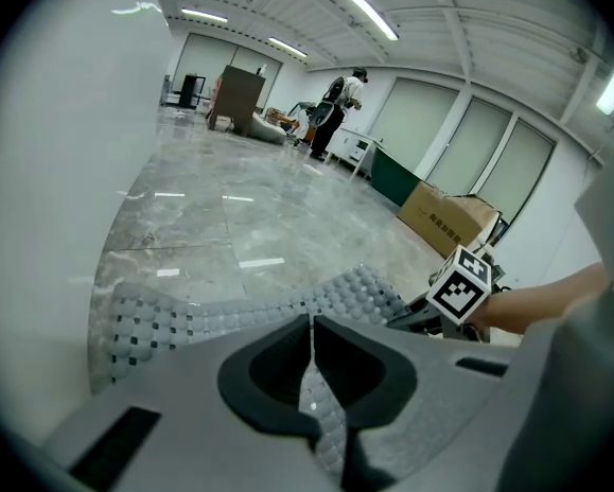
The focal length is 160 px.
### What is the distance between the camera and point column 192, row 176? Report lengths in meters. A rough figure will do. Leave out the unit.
0.56

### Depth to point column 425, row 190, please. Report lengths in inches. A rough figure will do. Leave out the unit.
50

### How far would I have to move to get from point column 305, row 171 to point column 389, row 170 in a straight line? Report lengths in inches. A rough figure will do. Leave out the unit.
67

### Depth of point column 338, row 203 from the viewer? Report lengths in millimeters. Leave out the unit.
1026

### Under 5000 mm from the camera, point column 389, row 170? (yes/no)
yes

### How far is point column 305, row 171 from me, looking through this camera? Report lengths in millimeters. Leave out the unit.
1365

